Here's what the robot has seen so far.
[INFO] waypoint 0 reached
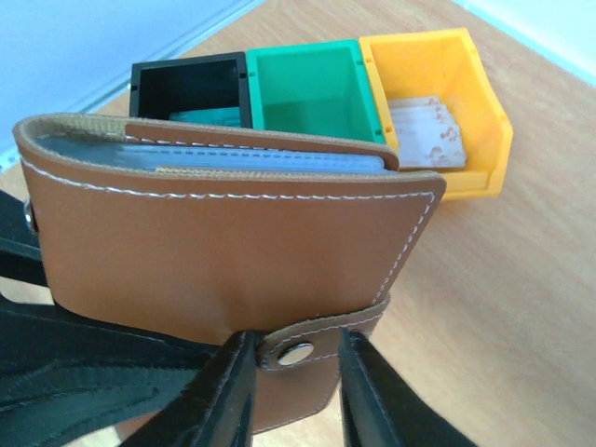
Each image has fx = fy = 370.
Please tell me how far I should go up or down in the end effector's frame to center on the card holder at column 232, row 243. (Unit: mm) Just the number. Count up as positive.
38
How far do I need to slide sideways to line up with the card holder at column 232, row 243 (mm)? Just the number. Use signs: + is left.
12
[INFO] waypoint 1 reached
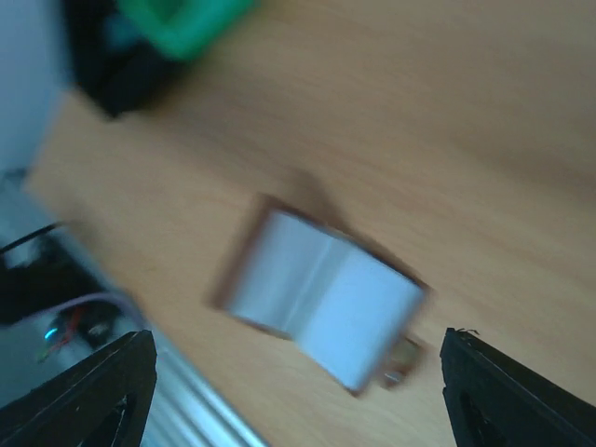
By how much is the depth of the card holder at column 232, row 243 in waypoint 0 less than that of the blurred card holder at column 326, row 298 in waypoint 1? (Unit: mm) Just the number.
226
